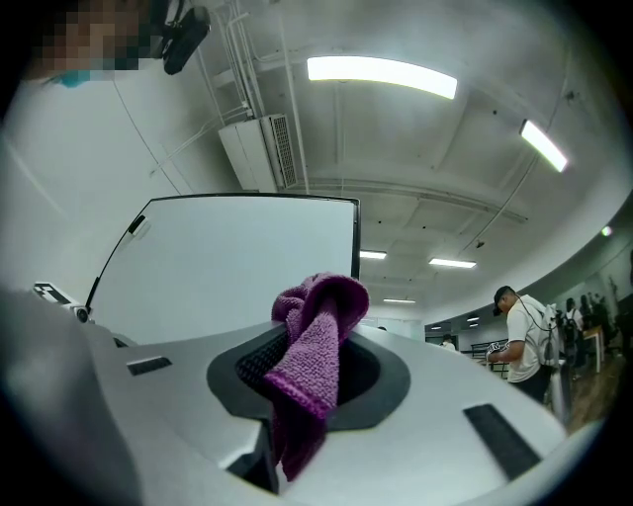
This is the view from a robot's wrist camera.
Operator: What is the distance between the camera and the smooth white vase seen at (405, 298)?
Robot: This image doesn't seem to have a smooth white vase in it.
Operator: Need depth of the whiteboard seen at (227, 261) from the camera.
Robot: 374 millimetres
